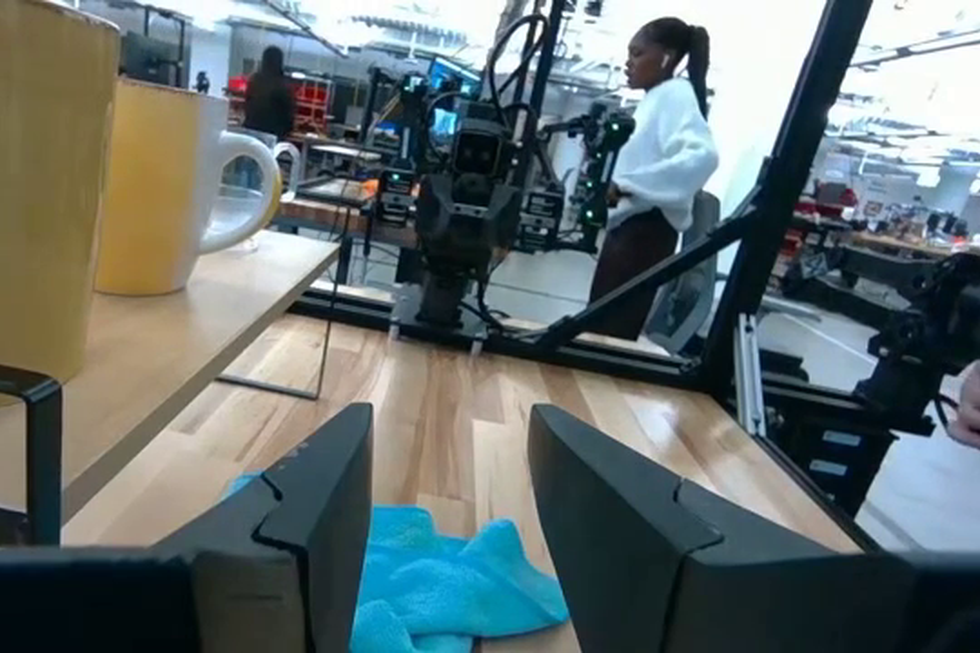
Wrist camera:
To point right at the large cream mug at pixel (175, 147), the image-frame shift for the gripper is up.
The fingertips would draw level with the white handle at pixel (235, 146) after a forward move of 214 millimetres.
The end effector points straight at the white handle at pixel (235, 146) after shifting 98 millimetres left and 42 millimetres up.
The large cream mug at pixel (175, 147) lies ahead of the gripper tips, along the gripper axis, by 184 millimetres.
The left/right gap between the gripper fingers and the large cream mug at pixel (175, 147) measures 117 millimetres left.
